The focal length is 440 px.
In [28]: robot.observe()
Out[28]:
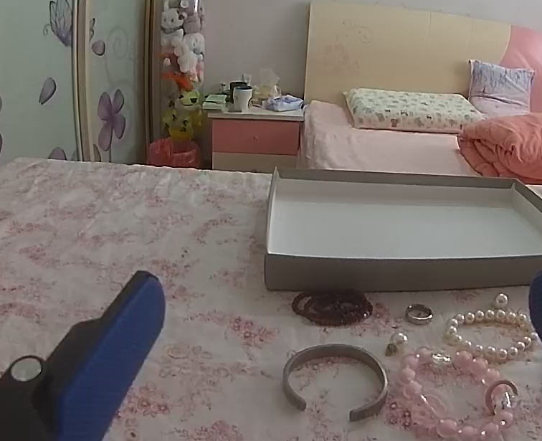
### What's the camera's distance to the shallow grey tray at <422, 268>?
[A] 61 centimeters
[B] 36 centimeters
B

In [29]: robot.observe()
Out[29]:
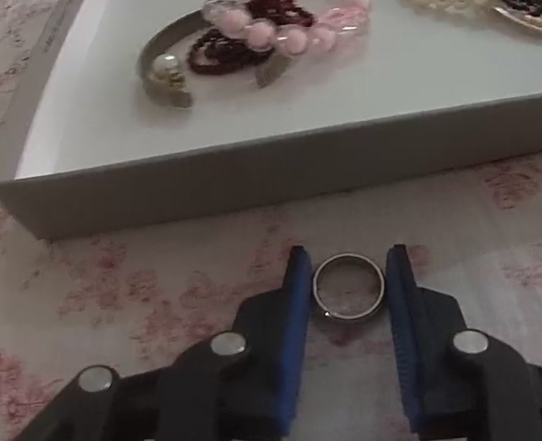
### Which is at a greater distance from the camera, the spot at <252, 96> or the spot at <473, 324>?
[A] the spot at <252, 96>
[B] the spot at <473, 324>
A

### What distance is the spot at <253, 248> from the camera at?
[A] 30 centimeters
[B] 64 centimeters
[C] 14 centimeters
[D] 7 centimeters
C

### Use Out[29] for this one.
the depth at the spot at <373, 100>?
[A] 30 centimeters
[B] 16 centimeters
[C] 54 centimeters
B

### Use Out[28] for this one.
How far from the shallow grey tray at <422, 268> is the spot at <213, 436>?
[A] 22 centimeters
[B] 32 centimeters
A

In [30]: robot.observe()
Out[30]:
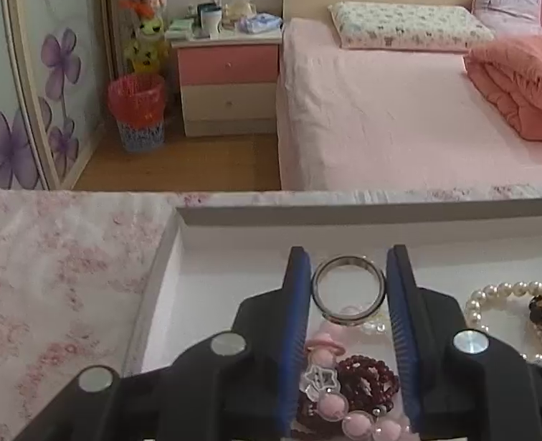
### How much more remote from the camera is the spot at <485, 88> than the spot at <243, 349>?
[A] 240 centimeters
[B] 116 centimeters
B

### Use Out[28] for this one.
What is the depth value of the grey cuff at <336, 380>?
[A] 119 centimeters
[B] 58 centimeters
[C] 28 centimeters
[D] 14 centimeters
C

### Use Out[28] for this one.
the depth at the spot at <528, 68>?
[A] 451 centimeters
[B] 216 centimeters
B

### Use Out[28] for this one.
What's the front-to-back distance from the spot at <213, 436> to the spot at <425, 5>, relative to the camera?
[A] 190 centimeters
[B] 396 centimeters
A

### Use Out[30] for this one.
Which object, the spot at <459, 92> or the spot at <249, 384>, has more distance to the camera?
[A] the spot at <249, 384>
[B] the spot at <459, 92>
B

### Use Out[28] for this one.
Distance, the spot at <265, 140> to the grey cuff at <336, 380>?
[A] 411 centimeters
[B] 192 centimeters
B

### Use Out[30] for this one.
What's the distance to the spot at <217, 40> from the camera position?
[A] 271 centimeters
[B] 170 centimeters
B

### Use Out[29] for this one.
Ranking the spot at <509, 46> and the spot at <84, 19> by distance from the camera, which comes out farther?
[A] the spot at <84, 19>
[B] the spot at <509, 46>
A

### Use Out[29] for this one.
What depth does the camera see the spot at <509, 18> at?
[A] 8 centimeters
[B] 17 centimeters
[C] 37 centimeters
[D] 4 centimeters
B

